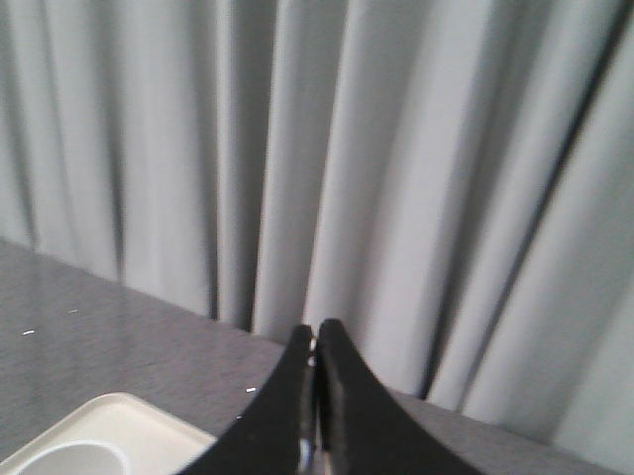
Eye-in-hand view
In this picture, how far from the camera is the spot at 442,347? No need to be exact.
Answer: approx. 25 inches
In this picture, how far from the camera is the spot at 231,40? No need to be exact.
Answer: approx. 24 inches
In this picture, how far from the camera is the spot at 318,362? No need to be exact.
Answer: approx. 4 inches
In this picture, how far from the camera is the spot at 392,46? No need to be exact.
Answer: approx. 22 inches
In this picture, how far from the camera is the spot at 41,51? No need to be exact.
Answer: approx. 31 inches
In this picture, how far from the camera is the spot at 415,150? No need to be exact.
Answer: approx. 22 inches
